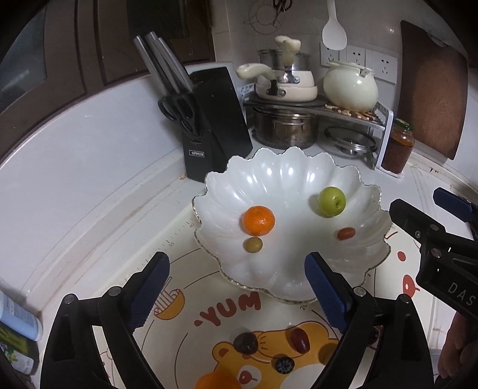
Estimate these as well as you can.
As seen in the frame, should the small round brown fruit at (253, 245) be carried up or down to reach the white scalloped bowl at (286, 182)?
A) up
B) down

A)

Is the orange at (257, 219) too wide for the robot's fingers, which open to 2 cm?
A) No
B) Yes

B)

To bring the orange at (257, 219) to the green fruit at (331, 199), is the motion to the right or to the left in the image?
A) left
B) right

B)

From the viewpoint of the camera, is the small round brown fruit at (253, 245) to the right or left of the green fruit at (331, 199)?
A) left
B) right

A)

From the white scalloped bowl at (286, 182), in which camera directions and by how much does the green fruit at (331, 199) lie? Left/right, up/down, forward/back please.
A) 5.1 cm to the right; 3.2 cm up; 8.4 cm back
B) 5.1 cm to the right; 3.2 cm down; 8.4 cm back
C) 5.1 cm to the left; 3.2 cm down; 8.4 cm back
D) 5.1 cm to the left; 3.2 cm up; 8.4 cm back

B)

